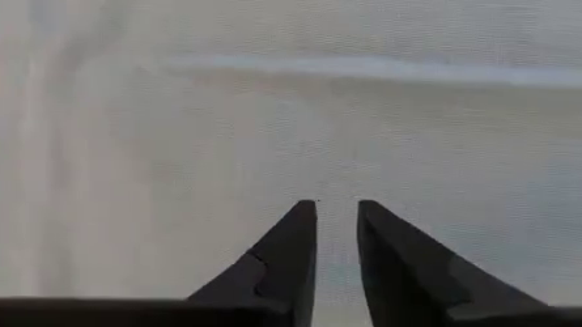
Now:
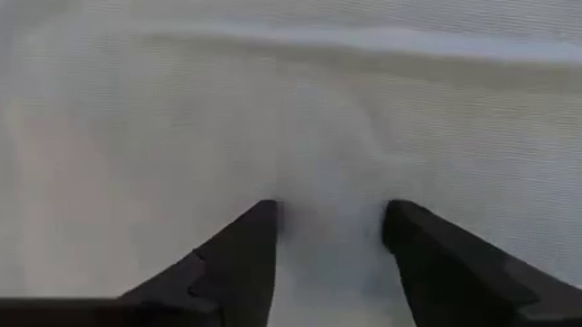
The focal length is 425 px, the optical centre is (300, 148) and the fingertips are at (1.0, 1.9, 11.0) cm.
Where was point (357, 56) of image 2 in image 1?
[337, 82]
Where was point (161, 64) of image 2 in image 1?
[188, 91]
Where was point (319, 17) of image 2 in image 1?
[308, 52]
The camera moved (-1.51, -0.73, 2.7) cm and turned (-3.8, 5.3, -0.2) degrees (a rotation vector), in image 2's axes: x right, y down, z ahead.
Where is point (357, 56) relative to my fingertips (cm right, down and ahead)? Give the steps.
Match in image 1: (337, 82)
Lens distortion: small
Without the rotation = (337, 82) rotated by (3.8, -5.3, 0.2) degrees = (298, 53)
Parallax in x = 298 - 357 = -59 px
Pixels from centre = 298 - 300 = -2 px
Depth = (focal length * move right - pixels from centre * move ahead) / parallax = (425 * (-1.51) - (-2) * 2.7) / (-59) = (-641.75 - (-5.4)) / (-59) = -636.35 / (-59) = 10.8 cm
Right of the camera = (x - centre x) * depth / focal length = (357 - 300) * 10.8 / 425 = 1.4 cm
Down from the camera = (y - centre y) * depth / focal length = (56 - 148) * 10.8 / 425 = -2.3 cm
Offset = (right, down, depth) - fingertips = (1.4, -2.3, 10.8) - (1.0, 1.9, 11.0) = (0.4, -4.2, -0.2) cm
Would closing now pinch that exact spot? no
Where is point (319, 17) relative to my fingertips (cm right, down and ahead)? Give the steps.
Match in image 1: (308, 52)
Lens distortion: small
Without the rotation = (308, 52) rotated by (3.8, -5.3, 0.2) degrees = (269, 22)
Parallax in x = 269 - 319 = -50 px
Pixels from centre = 269 - 300 = -31 px
Depth = (focal length * move right - pixels from centre * move ahead) / parallax = (425 * (-1.51) - (-31) * 2.7) / (-50) = (-641.75 - (-83.7)) / (-50) = -558.05 / (-50) = 11.2 cm
Right of the camera = (x - centre x) * depth / focal length = (319 - 300) * 11.2 / 425 = 0.5 cm
Down from the camera = (y - centre y) * depth / focal length = (17 - 148) * 11.2 / 425 = -3.5 cm
Offset = (right, down, depth) - fingertips = (0.5, -3.5, 11.2) - (1.0, 1.9, 11.0) = (-0.5, -5.4, 0.2) cm
Would closing now pinch that exact spot? no
